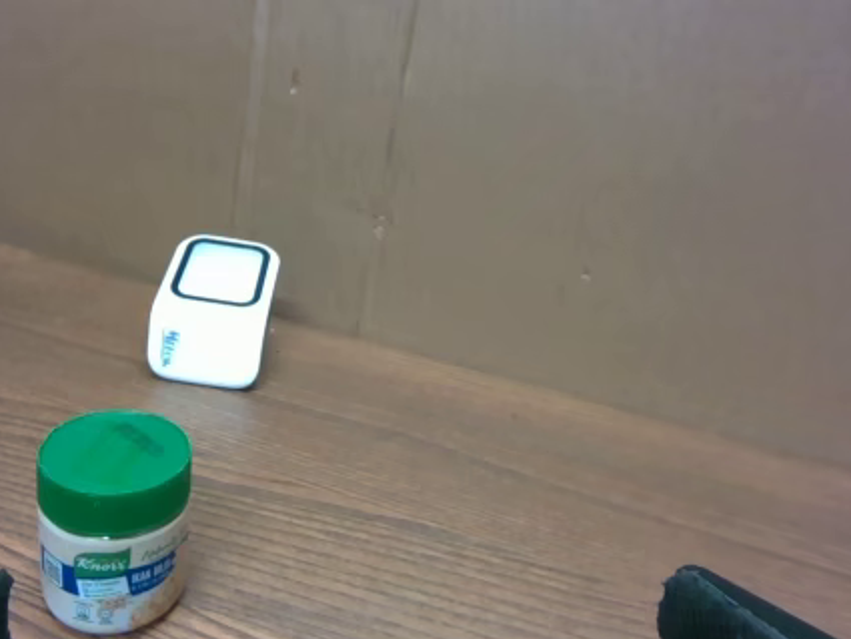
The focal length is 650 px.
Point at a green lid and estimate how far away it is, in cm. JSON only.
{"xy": [113, 473], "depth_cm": 26.7}
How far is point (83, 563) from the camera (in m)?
0.269
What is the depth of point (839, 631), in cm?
37.9
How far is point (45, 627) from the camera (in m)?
0.296
